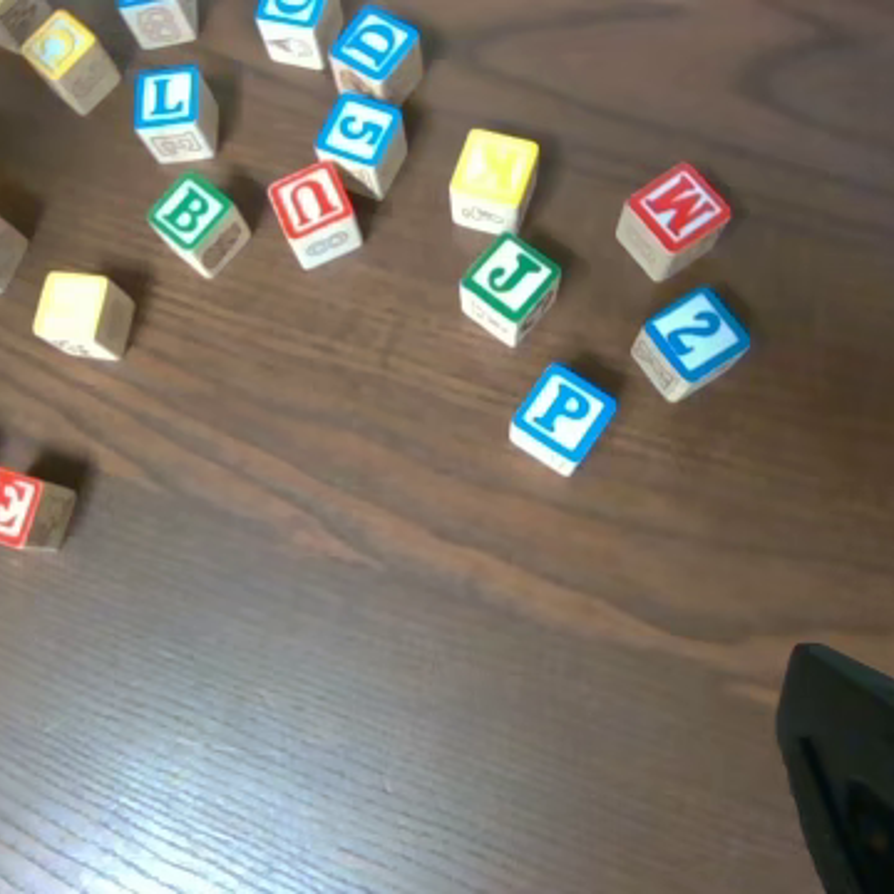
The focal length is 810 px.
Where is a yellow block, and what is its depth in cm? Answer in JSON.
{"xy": [495, 172], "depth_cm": 33.3}
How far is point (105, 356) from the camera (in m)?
0.37
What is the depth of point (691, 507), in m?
0.32
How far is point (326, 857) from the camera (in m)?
0.32
